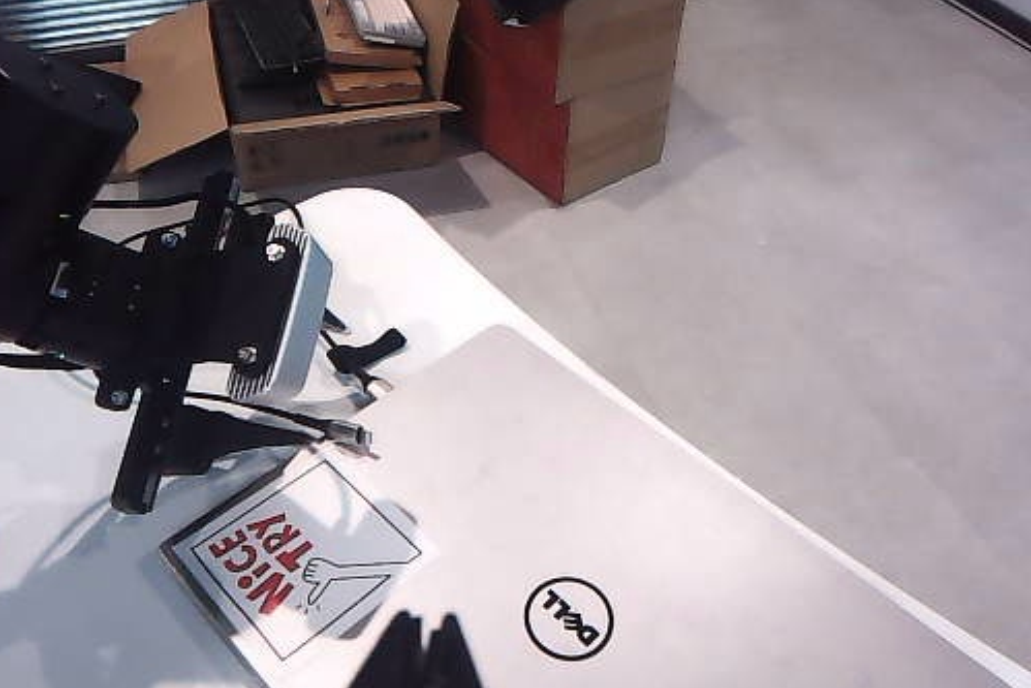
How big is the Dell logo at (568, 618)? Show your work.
Actual size: about 3.9 cm
Edge pixels: (525, 618), (612, 618)
Apparent size = 612 - 525 = 87 px
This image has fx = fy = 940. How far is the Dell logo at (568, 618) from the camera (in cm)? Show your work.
Distance = focal length * actual size / apparent size = 940 * 3.9 / 87 = 42.1 cm
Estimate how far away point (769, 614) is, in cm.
42.6
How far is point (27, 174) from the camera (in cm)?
35.8
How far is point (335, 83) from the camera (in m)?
1.804
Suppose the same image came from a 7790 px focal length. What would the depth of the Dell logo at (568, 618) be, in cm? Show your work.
Distance = focal length * actual size / apparent size = 7790 * 3.9 / 87 = 349.2 cm
